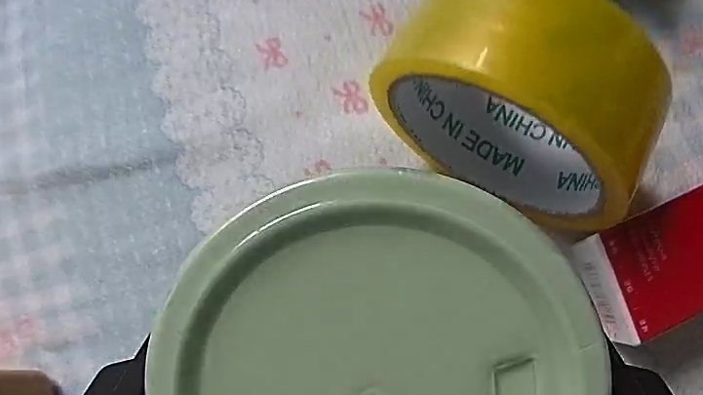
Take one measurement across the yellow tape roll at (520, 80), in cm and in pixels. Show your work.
Real size ≈ 8.2 cm
Opposite edges: (405, 21), (650, 150)
Apparent size = √((650 − 405)² + (150 − 21)²) = 277 px
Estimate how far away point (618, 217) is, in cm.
17.9
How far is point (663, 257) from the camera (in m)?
0.183
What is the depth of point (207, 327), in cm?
7.8
